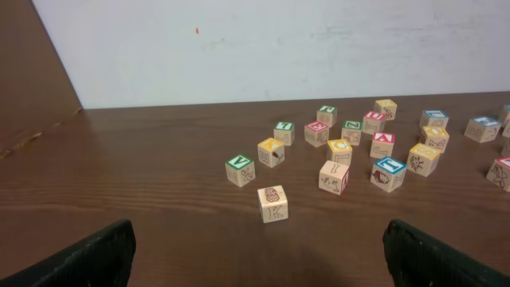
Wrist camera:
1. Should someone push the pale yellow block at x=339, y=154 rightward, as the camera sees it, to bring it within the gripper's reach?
no
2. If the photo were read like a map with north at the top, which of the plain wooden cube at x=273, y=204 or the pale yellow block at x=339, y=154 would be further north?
the pale yellow block
